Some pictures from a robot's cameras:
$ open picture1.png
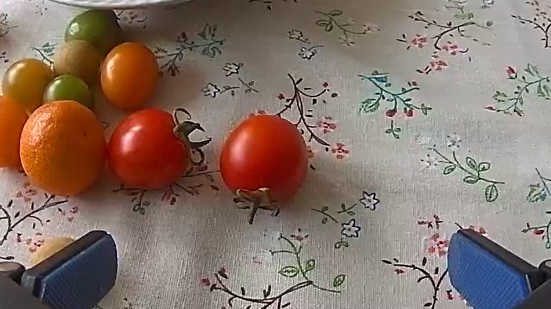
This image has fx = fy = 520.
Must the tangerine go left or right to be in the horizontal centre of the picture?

Right.

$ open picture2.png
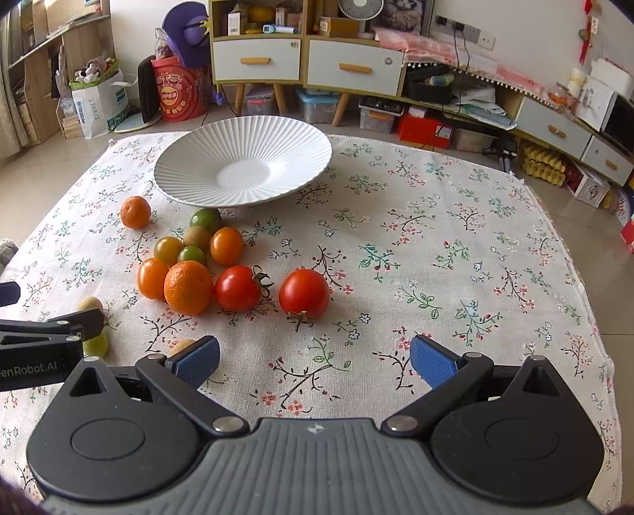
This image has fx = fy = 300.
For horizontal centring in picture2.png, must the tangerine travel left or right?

Right.

